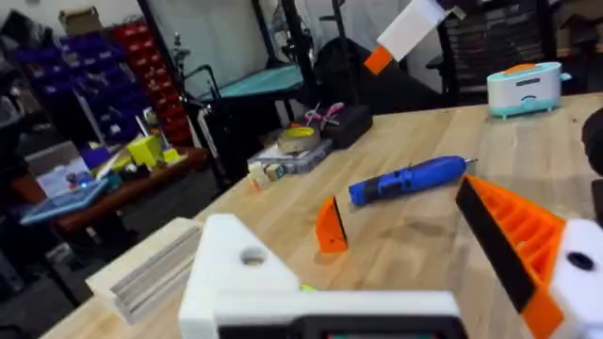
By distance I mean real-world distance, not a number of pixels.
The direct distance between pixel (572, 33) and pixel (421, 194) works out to 1.53 m.
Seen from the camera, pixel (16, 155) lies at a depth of 2.94 m.
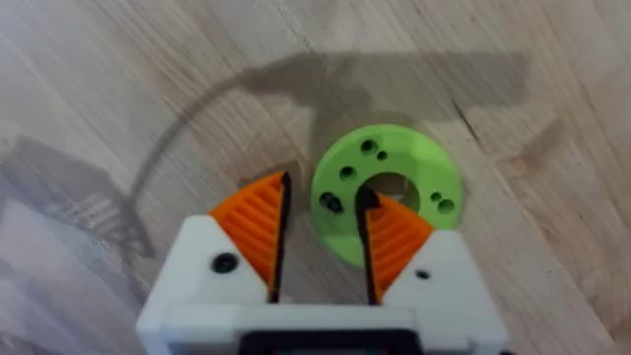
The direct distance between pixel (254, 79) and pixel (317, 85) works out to 0.04 m.
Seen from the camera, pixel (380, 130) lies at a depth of 0.20 m.
